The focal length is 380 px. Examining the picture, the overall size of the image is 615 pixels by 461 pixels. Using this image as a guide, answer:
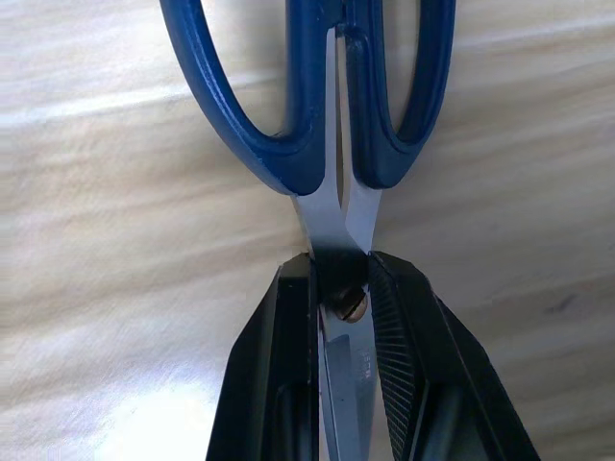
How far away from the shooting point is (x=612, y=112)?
0.13 meters

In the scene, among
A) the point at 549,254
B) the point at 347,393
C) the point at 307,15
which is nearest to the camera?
the point at 307,15

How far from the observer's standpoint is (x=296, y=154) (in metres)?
0.08

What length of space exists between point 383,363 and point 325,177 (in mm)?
43

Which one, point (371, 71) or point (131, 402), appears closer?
point (371, 71)

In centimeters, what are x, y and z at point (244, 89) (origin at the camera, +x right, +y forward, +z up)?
(-1.8, 11.0, 4.2)

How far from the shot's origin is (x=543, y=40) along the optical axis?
124mm

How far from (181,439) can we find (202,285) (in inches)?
1.88

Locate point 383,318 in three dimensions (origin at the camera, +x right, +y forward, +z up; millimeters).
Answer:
(16, 79, -18)

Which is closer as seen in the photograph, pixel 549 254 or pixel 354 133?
pixel 354 133

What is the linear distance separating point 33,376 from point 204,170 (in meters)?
0.08

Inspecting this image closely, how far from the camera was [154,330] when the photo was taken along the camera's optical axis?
11.1 centimetres

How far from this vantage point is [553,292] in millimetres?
125

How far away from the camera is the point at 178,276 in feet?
0.37

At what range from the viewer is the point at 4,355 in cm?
10.7

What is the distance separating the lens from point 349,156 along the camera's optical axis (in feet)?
0.30

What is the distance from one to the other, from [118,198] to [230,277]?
40 mm

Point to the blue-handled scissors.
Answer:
(328, 106)
